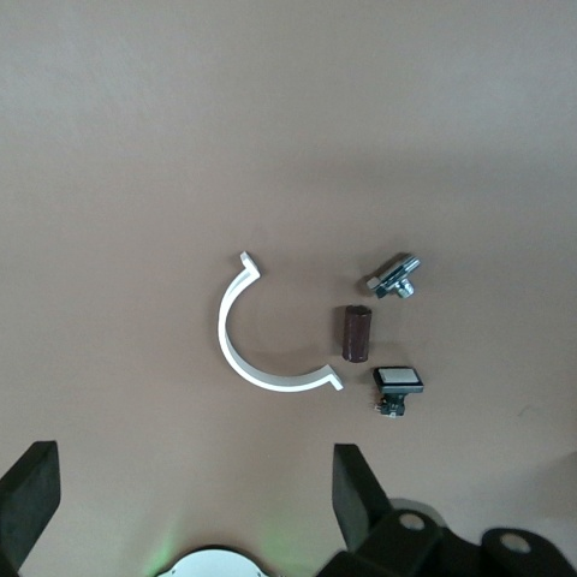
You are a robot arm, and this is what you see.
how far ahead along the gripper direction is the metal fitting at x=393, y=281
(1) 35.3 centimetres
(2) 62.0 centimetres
(1) 35.3 centimetres
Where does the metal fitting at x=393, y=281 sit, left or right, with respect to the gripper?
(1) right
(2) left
(1) right
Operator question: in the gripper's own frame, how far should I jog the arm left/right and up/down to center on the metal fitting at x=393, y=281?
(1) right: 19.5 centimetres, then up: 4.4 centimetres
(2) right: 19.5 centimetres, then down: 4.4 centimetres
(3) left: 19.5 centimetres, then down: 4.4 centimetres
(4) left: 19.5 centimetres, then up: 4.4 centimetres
(1) right: 19.5 centimetres, then up: 4.4 centimetres
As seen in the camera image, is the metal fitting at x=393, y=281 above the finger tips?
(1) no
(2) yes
(2) yes
